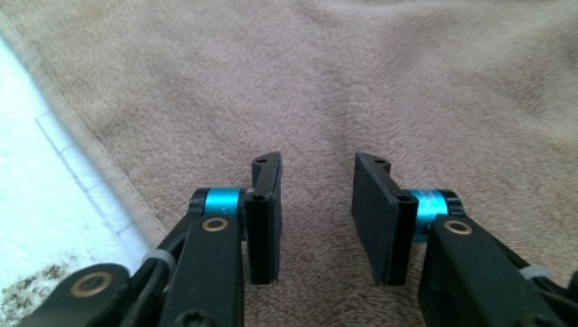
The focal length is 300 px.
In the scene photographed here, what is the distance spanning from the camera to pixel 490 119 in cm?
14.4

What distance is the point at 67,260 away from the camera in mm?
100

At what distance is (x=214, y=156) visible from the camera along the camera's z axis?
0.13 m

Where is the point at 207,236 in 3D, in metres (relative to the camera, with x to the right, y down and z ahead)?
(-0.018, 0.016, 0.065)

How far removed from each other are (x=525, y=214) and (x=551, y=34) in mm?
125

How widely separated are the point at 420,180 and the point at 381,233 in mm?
41

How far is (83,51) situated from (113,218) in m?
0.10

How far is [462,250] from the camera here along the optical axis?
0.201 feet

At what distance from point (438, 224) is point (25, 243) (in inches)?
5.19

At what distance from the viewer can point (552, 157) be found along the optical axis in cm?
13.1

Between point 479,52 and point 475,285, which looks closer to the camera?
point 475,285

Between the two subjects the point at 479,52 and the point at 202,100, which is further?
the point at 479,52

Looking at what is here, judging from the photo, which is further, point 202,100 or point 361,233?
point 202,100

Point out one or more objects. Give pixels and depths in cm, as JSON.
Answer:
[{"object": "mat", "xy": [190, 100], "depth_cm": 14.2}]

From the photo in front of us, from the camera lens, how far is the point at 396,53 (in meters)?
0.16

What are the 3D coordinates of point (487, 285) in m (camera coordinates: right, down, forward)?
(0.036, 0.022, 0.052)

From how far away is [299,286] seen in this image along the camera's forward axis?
10.2 cm

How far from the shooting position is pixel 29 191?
0.368ft
